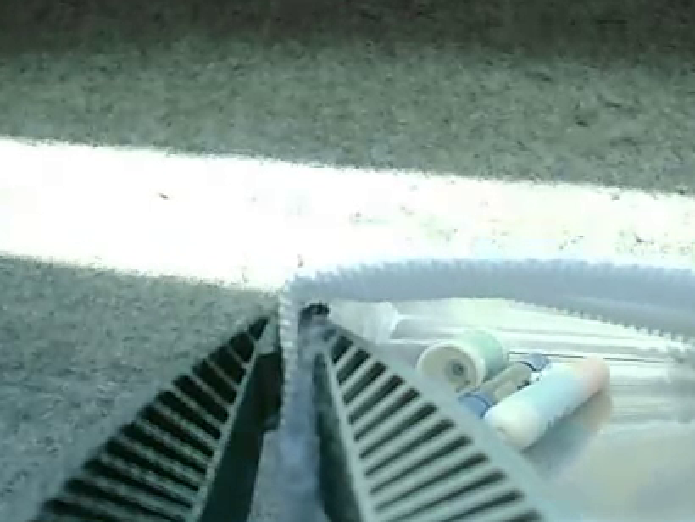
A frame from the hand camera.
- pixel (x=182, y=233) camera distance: 27.5 centimeters
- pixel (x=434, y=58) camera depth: 30.6 centimeters
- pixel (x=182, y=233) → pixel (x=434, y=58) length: 12.3 centimeters
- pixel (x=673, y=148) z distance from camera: 29.8 centimeters
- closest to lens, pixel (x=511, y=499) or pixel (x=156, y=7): Pixel (x=511, y=499)
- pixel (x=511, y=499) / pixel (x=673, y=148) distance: 24.3 centimeters
